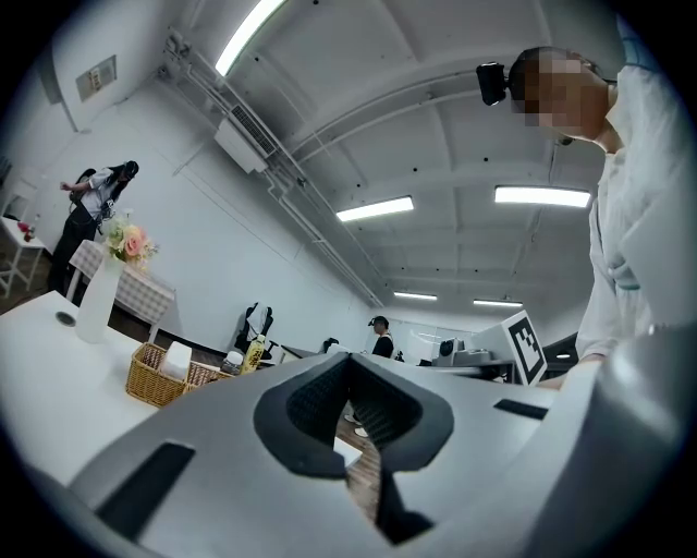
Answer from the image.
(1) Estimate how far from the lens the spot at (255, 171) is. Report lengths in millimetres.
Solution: 2533 mm
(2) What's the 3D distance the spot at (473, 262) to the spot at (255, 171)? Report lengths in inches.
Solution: 210 in
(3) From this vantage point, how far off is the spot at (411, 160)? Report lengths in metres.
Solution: 2.14 m
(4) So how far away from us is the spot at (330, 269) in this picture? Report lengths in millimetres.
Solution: 4326 mm
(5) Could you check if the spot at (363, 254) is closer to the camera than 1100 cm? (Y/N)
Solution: Y
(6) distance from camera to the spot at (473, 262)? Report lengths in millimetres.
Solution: 3628 mm
